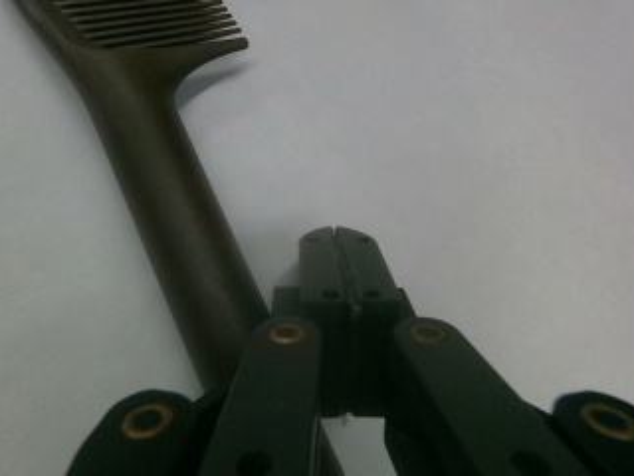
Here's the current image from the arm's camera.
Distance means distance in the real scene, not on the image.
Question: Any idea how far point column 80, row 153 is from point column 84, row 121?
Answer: 9mm

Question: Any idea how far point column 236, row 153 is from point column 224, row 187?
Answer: 11mm

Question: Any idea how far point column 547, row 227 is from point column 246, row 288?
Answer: 115mm

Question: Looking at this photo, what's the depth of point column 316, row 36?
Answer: 139mm

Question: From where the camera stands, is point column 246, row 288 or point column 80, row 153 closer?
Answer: point column 246, row 288

